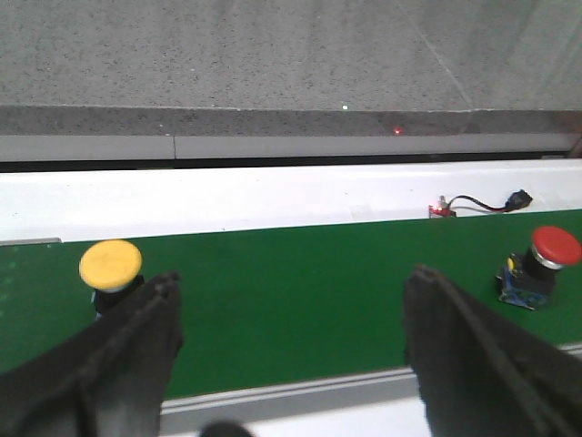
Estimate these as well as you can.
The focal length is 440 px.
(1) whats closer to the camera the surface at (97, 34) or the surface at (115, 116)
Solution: The surface at (115, 116)
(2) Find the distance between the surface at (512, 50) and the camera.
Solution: 0.711 meters
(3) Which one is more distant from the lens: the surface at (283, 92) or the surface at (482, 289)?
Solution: The surface at (283, 92)
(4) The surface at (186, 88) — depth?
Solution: 0.528 meters
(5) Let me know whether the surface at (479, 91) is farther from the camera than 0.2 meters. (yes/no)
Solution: Yes
